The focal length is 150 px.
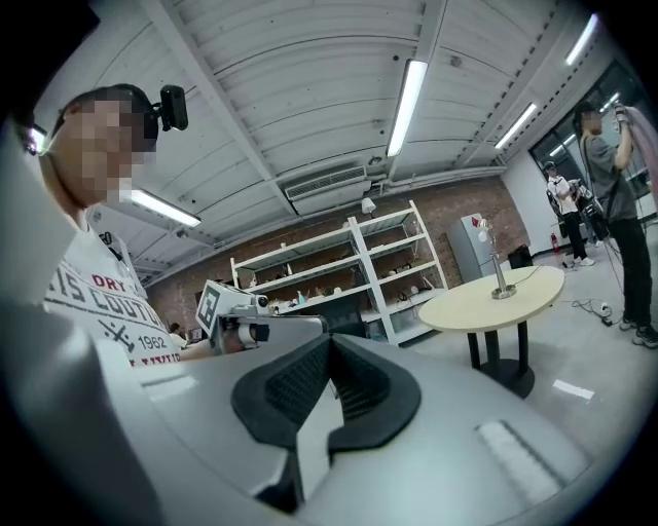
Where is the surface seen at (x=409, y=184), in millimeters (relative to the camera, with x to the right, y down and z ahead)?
(1445, -1363, 2511)

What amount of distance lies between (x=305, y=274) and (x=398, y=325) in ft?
4.858

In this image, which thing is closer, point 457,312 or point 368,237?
point 457,312

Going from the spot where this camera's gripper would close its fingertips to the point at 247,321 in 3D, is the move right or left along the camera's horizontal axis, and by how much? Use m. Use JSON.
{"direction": "left", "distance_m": 0.106}

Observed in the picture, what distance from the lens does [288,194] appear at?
214.1 centimetres

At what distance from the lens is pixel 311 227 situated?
9.234 ft

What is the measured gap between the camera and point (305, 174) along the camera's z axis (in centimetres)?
216.6

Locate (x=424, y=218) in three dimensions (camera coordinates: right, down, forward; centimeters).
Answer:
(178.2, -77.2, 266.1)

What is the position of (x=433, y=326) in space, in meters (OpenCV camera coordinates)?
(0.554, 0.367, 0.712)

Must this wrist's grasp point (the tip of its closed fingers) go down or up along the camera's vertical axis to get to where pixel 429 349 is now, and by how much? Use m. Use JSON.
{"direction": "down", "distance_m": 1.104}

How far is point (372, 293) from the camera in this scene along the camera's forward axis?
2.099m

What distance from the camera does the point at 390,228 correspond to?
8.764ft

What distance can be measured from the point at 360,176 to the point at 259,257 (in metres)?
1.917

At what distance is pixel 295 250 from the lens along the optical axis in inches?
88.61

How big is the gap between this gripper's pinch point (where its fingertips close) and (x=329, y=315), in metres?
1.725

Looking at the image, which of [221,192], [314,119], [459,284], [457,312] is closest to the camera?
[457,312]

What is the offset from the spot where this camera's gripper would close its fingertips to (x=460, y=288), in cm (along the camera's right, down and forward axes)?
(115.8, 21.1, 103.0)

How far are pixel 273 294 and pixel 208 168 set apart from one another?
2.158 metres

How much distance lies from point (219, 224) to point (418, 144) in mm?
3877

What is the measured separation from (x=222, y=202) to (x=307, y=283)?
190.4cm

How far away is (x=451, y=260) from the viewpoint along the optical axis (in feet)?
8.108

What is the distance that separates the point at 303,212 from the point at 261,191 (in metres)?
0.779

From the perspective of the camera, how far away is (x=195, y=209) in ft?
6.398

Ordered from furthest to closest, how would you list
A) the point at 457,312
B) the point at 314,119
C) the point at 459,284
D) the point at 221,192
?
the point at 459,284, the point at 221,192, the point at 314,119, the point at 457,312

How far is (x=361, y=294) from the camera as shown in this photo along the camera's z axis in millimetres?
2479

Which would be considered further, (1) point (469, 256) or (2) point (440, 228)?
(2) point (440, 228)

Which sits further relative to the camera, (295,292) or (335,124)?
(295,292)
